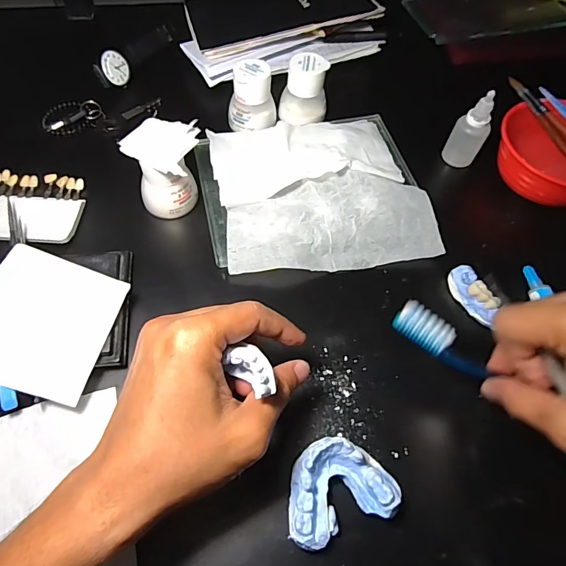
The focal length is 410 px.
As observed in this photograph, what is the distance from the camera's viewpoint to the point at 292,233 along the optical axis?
357 mm

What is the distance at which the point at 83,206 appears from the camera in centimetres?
36.6

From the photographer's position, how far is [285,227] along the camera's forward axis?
0.360 metres

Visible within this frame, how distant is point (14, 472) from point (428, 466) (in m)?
0.270

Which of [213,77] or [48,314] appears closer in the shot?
[48,314]

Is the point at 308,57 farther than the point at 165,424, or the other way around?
the point at 308,57

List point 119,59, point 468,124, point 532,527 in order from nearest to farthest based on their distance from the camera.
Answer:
point 532,527 → point 468,124 → point 119,59

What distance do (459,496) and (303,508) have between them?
0.104 m

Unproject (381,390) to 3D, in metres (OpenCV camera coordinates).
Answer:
(0.069, 0.077, 0.310)

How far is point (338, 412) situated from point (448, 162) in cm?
27.8

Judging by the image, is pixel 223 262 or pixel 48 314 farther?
pixel 223 262

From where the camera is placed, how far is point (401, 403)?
0.306 m

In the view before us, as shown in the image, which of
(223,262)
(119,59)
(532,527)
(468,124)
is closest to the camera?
(532,527)

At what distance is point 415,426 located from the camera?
0.299 meters

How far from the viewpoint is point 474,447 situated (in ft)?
0.971

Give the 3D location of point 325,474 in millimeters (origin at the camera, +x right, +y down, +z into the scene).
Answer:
(25, 119, 270)

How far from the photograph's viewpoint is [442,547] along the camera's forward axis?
0.265 metres

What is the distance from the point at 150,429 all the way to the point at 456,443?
8.24 inches

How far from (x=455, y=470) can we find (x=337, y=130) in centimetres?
30.3

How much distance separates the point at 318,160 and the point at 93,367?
0.856ft

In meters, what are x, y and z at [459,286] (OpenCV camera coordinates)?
(0.138, 0.001, 0.340)

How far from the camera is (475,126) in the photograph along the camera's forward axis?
1.266 feet

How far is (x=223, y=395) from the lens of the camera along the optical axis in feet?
0.718
